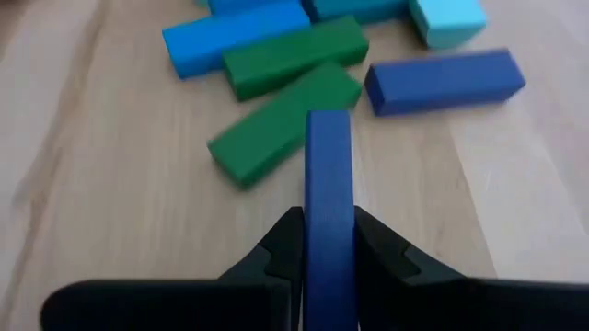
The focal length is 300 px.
[request] will need to grip the small blue block at (477, 78), how wide is it
Round it. Say it as you would aloud.
[reply] three centimetres
[request] Compute the real length of the small blue block at (477, 78). Round it. Say it as you would aloud.
[reply] eight centimetres
[request] Estimate the distance from the camera to the small blue block at (477, 78). Round it. Say it as you would aloud.
[reply] fifteen centimetres
[request] I'd like to know the distance between the dark blue bar at (329, 290) and the small blue block at (477, 78). Round it. Say it as you would aloud.
[reply] thirteen centimetres
